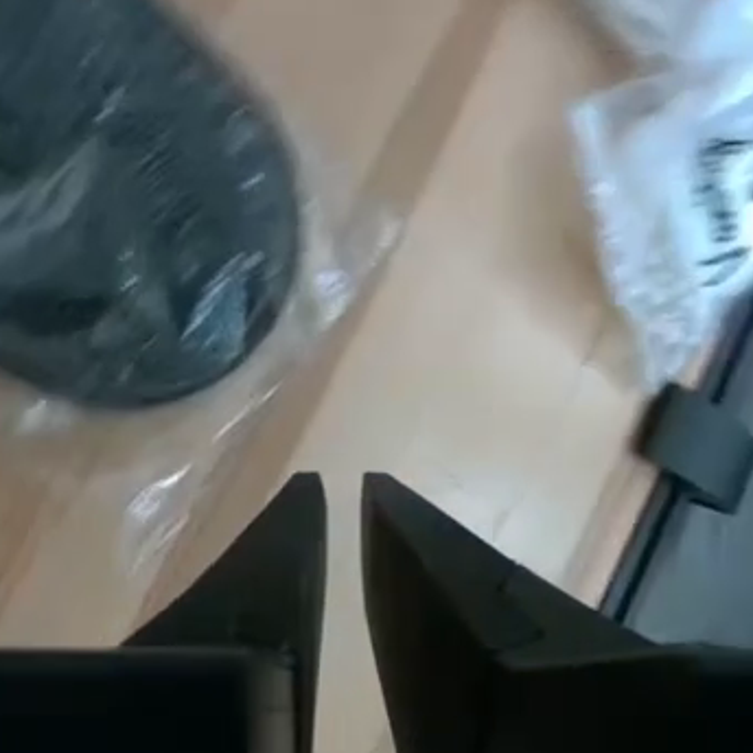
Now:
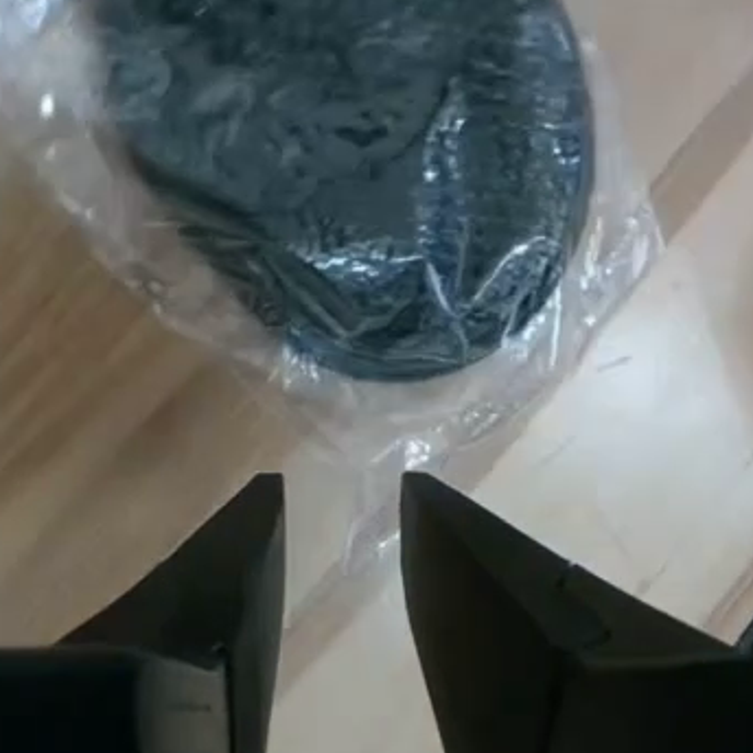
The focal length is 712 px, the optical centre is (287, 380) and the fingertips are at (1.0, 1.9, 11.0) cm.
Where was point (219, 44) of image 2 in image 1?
out of view
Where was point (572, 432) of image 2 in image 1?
[375, 387]
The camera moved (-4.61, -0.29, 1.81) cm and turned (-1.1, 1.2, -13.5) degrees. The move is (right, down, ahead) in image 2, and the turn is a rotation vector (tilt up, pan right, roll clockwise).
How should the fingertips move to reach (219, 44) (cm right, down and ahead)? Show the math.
In image 1: out of view, so can't triangulate
Depth by eye ~ 9.9 cm
Right of the camera = (x - centre x) * depth / focal length = (219 - 287) * 9.9 / 712 = -0.9 cm
Down from the camera = (y - centre y) * depth / focal length = (44 - 380) * 9.9 / 712 = -4.7 cm
From the fingertips = (right, down, depth) - fingertips = (-0.9, -4.7, 9.9) - (1.0, 1.9, 11.0) = (-1.9, -6.6, -1.1) cm
Between the fingers? no
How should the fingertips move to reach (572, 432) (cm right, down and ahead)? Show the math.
In image 1: (375, 387)
Lens distortion: small
Corrected for the turn = (375, 387) rotated by (1.1, -1.2, 13.5) degrees = (358, 392)
Parallax in x = 358 - 572 = -214 px
Pixels from centre = 358 - 287 = 71 px
Depth = (focal length * move right - pixels from centre * move ahead) / parallax = (712 * (-4.61) - 71 * 1.81) / (-214) = (-3282.32 - 128.51) / (-214) = -3410.83 / (-214) = 15.9 cm
Right of the camera = (x - centre x) * depth / focal length = (572 - 287) * 15.9 / 712 = 6.4 cm
Down from the camera = (y - centre y) * depth / focal length = (432 - 380) * 15.9 / 712 = 1.2 cm
From the fingertips = (right, down, depth) - fingertips = (6.4, 1.2, 15.9) - (1.0, 1.9, 11.0) = (5.4, -0.7, 4.9) cm
Between the fingers? no
